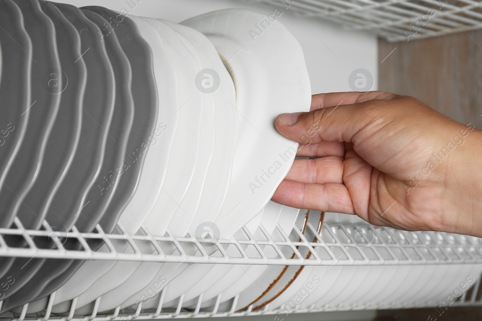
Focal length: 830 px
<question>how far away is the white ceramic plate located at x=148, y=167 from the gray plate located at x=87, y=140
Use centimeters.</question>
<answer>About 6.0 cm apart.</answer>
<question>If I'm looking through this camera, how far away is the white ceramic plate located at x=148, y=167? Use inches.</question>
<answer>Its depth is about 28.2 in.</answer>
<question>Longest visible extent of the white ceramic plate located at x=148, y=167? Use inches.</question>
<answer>Around 9.8 in long.</answer>
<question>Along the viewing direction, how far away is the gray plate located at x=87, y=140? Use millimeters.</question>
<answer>683 mm.</answer>
